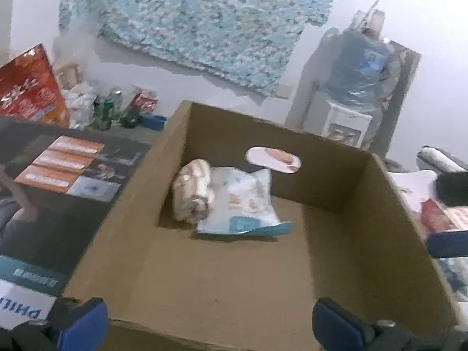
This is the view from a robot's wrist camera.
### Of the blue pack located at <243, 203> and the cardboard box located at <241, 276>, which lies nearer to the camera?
the cardboard box

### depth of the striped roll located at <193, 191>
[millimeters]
418 mm

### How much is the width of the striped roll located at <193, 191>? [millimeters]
51 mm

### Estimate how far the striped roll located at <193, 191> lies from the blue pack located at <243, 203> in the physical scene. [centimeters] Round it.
8 cm

